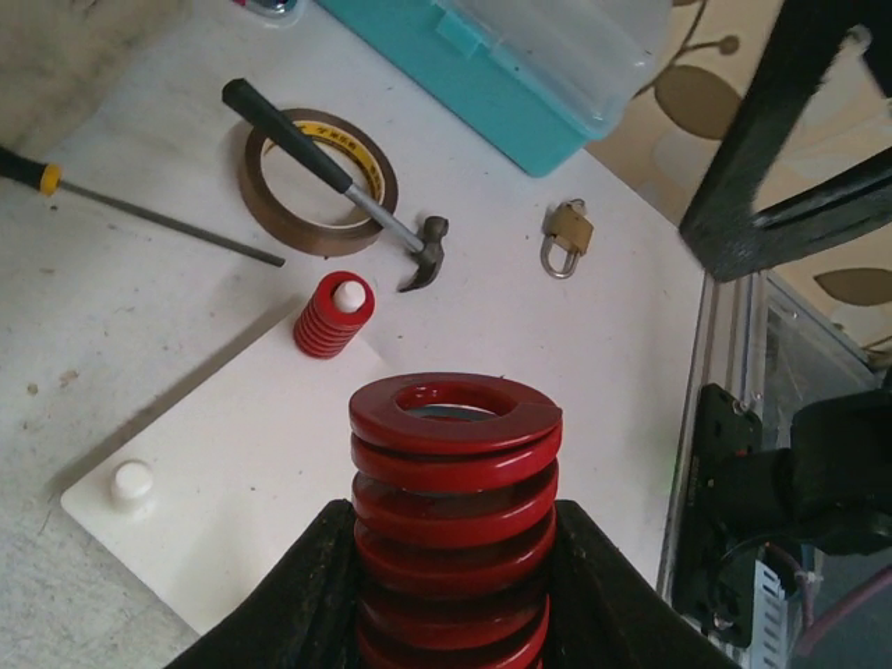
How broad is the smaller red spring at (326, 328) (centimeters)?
Approximately 2.6 centimeters.
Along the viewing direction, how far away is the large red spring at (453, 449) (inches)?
Approximately 2.9 inches.
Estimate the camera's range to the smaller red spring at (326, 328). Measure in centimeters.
Close to 26.8 centimeters.
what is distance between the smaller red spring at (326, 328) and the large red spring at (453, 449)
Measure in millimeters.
It comes to 205 millimeters.
